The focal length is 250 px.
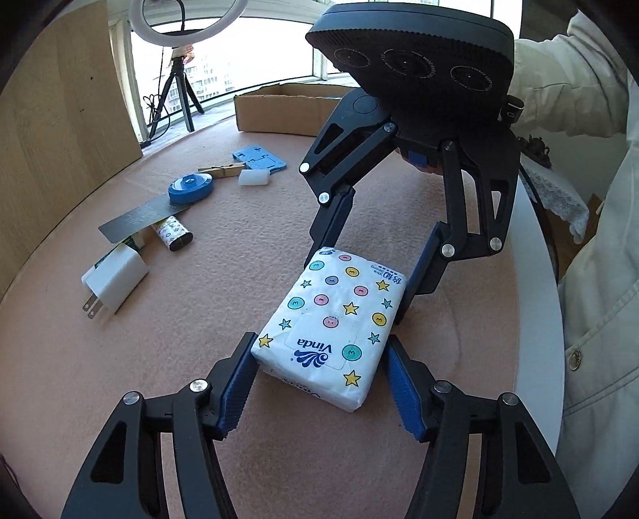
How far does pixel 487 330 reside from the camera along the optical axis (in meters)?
0.14

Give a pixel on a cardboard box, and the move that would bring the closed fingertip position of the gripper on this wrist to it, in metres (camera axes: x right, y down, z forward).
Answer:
[280, 111], offset (-0.060, -0.271, 0.173)

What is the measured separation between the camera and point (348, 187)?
13.9cm

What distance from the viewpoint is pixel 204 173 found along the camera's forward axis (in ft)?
0.80

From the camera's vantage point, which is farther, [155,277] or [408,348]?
[155,277]

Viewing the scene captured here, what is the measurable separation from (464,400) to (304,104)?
1.176 ft

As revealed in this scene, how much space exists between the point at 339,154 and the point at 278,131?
252 millimetres

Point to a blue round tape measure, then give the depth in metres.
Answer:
(191,187), 0.214 metres

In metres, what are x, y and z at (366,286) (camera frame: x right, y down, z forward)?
(0.022, 0.007, 0.118)

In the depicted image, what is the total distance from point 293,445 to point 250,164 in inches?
10.79

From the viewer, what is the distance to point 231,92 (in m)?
0.61

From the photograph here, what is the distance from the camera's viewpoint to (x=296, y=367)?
9.2cm

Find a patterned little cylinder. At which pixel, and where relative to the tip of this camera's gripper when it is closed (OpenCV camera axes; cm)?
[174, 235], offset (-12.1, -6.5, 4.5)

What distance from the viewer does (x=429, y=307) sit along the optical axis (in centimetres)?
14.9

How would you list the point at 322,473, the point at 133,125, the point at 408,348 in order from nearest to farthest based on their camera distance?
the point at 322,473 < the point at 408,348 < the point at 133,125

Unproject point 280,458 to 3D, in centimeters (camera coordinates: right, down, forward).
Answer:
(-1.9, 9.0, 9.2)

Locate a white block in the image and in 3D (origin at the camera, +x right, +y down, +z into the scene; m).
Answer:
(254, 177), at (-0.069, -0.097, 0.233)

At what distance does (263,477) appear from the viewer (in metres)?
0.09

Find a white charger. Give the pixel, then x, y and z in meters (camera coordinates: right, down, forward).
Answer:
[116,279], at (-0.154, 0.005, 0.137)

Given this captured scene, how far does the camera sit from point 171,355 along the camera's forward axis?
12.3 cm

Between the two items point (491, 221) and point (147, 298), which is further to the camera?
point (147, 298)

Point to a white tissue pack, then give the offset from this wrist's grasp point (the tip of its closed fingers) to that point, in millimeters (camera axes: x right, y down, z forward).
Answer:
[336,319], offset (7, -14, -25)

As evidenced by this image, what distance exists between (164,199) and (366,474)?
28.8 centimetres
